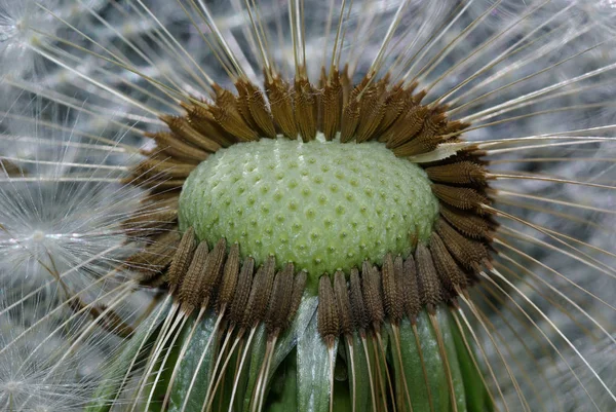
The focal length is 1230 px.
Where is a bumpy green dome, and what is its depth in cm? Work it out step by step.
Location: (309, 201)
Endpoints: (180, 197), (436, 208)
Size in the image = √((436 − 180)² + (208 − 197)²) = 256 px
Real size ≈ 1.2 cm
Depth = focal length × real size ÷ size in the image = 1230 × 1.2 ÷ 256 = 5.8 cm
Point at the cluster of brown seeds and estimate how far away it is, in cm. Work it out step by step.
Location: (304, 122)
Endpoints: (131, 181), (489, 215)
Size in the image = √((489 − 131)² + (215 − 181)²) = 360 px
Real size ≈ 1.7 cm
Depth = focal length × real size ÷ size in the image = 1230 × 1.7 ÷ 360 = 5.8 cm
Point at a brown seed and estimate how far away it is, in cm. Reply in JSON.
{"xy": [391, 290], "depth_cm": 5.7}
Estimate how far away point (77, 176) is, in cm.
6.6
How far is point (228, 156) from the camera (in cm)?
6.0
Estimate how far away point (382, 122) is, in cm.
5.9
